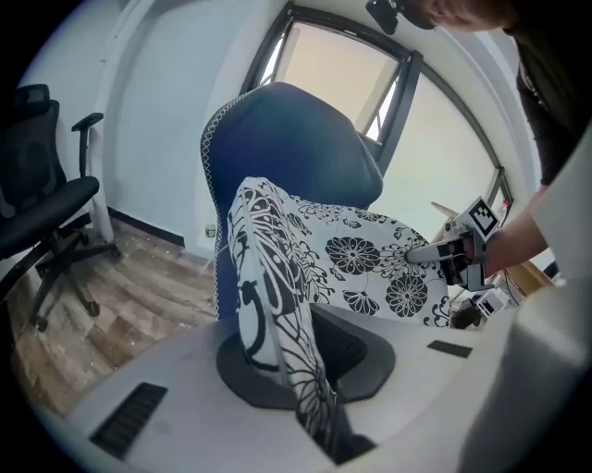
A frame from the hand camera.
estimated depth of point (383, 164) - 679 millimetres
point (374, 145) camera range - 658 millimetres
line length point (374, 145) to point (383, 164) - 125 millimetres
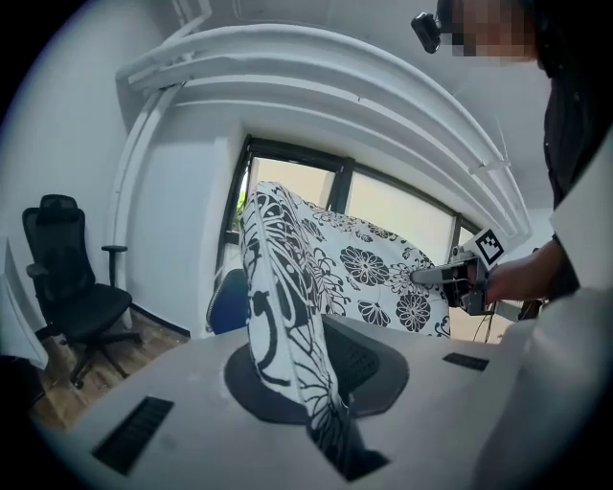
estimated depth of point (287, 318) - 72 millimetres
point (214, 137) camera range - 497 millimetres
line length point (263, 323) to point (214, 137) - 786 millimetres
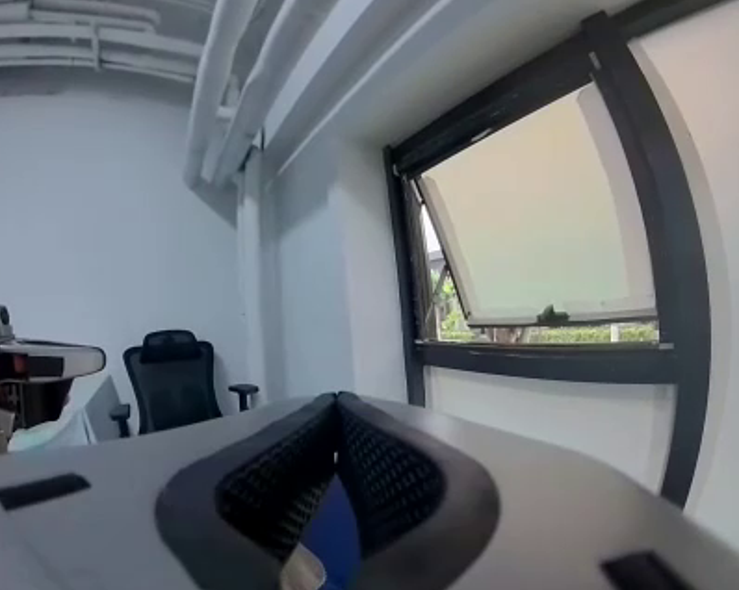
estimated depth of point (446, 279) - 1163 millimetres
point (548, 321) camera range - 895 millimetres
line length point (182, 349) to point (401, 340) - 1104 millimetres
